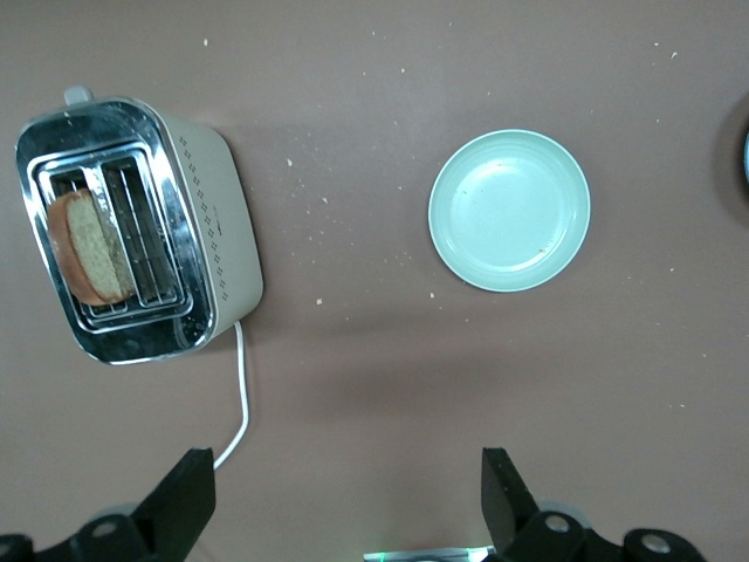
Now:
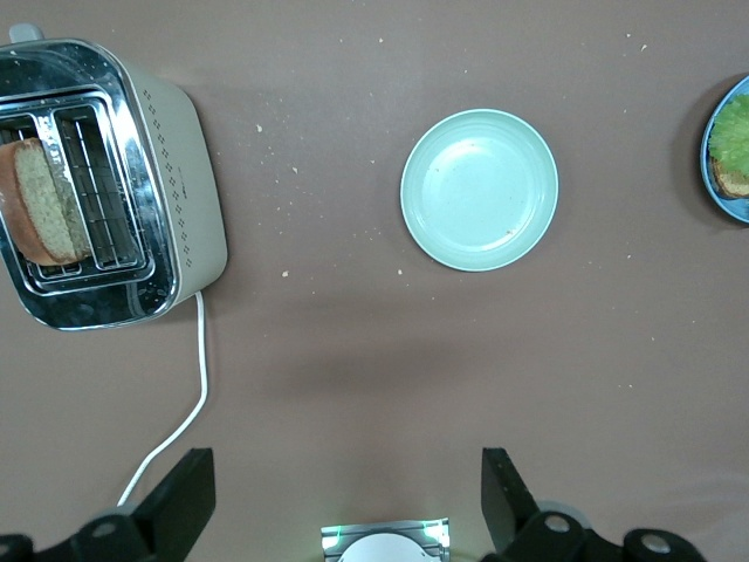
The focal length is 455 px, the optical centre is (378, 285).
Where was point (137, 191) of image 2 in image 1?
[175, 232]
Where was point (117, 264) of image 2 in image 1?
[160, 300]
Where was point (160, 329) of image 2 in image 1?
[203, 359]
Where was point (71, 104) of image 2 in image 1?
[116, 156]
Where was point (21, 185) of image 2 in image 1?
[72, 233]
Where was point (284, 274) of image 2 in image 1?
[319, 302]
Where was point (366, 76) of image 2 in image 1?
[390, 106]
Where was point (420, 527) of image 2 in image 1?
[465, 555]
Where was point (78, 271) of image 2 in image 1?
[125, 308]
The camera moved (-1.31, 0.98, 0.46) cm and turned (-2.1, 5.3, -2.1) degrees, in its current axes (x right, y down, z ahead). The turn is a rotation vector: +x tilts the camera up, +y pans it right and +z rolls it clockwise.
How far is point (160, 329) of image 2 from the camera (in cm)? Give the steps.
Same point in image 1: (203, 359)
Lens distortion: small
Corrected for the turn = (203, 359) rotated by (2.1, -5.3, 2.1) degrees = (151, 337)
Parallax in x = 151 − 160 = -9 px, too small to triangulate
Depth ≈ 60.7 cm
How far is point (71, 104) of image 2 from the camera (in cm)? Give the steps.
Same point in image 1: (116, 156)
Lens distortion: small
Corrected for the turn = (116, 156) rotated by (2.1, -5.3, 2.1) degrees = (59, 118)
Parallax in y = 118 − 104 = 14 px
Pixels from centre = 118 − 285 = -167 px
Depth = (focal length × move down − pixels from centre × move ahead) ÷ parallax = (455 × 0.98 − (-167) × 0.46) ÷ 14 = (445.9 − (-76.82)) ÷ 14 = 522.72 ÷ 14 = 37.3 cm
